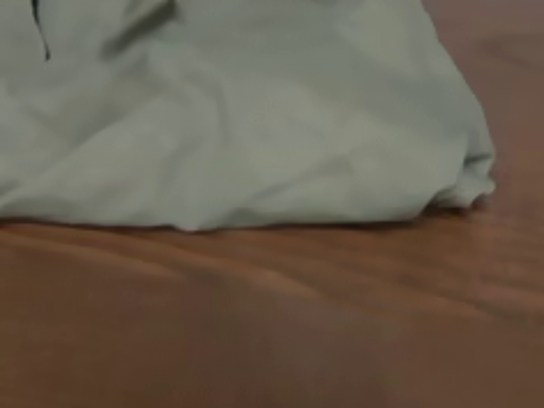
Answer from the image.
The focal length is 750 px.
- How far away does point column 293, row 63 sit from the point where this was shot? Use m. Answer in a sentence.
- I'd estimate 0.377 meters.
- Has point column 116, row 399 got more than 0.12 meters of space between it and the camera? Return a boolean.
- true
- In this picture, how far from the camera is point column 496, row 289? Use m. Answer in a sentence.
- It's roughly 0.336 meters from the lens.
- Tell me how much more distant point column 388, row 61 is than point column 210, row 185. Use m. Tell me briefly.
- 0.059 meters behind.
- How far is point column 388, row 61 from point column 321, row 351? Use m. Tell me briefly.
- Straight line: 0.177 meters.
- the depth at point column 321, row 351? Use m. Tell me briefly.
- Estimated at 0.309 meters.
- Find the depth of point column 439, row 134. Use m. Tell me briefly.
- About 0.347 meters from the camera.
